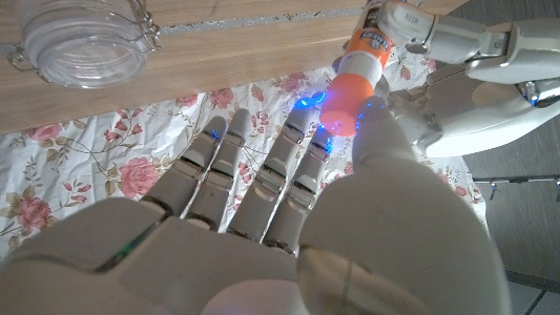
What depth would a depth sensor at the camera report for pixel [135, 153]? 50.4 cm.
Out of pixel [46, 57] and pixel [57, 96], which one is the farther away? Pixel [57, 96].
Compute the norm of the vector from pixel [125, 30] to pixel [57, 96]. 31.0 cm.
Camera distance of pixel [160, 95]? 50.2 cm.
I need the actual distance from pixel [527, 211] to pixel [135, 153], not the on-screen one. 213.3 cm.
